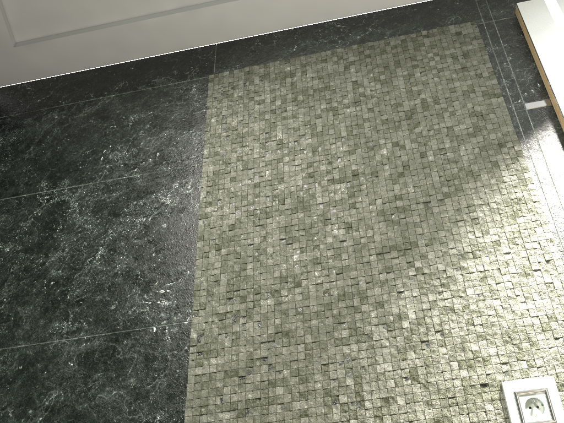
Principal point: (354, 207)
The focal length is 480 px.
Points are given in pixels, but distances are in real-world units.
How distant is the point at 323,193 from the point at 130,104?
930 millimetres

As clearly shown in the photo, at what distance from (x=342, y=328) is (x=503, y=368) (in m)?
0.42

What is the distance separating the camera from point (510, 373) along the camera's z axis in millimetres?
1171

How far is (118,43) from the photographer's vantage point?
1.94 m

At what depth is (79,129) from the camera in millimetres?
1862

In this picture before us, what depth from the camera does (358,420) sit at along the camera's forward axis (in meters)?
1.17

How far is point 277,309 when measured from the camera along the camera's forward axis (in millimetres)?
1354

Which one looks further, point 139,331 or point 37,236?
point 37,236

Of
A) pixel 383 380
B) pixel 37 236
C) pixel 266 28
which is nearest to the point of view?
pixel 383 380

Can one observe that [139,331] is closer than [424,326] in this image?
No

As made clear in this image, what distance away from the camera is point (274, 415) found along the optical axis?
121cm

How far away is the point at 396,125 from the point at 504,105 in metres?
0.36

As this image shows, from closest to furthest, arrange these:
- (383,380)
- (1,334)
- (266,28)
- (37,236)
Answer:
1. (383,380)
2. (1,334)
3. (37,236)
4. (266,28)

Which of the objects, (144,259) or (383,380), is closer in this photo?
(383,380)

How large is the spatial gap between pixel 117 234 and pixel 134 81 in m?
0.72

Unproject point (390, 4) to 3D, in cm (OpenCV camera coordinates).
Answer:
(14, -80, 190)

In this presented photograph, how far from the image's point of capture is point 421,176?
1.49m

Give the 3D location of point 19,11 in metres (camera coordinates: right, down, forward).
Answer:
(-1.26, -0.74, 1.82)

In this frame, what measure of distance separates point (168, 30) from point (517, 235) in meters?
1.53

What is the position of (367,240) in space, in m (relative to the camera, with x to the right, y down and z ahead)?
(0.04, 0.10, 1.41)

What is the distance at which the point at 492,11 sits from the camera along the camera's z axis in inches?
71.2

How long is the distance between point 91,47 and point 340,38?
1.01 m

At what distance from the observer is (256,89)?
1805mm
